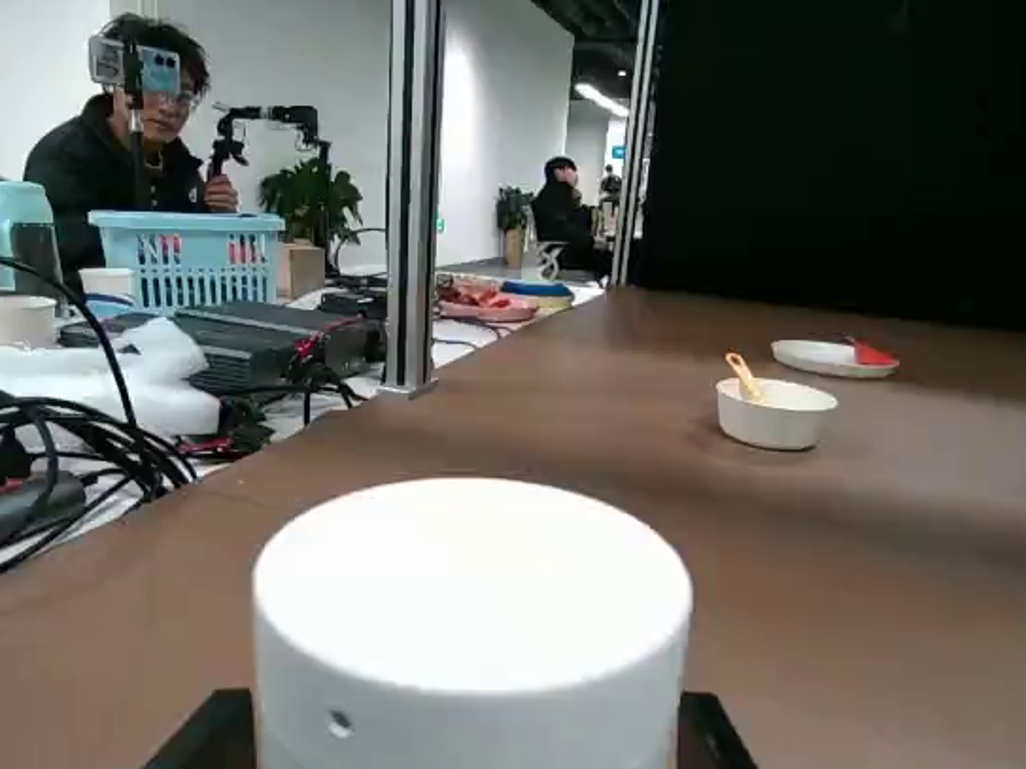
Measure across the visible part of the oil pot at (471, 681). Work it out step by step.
Actual size ≈ 5.4 cm
Edges: (257, 692), (679, 692)
Size in the image = 679 - 257 = 422 px
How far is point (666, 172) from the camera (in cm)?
177.7
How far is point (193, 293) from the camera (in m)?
1.130
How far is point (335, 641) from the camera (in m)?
0.084
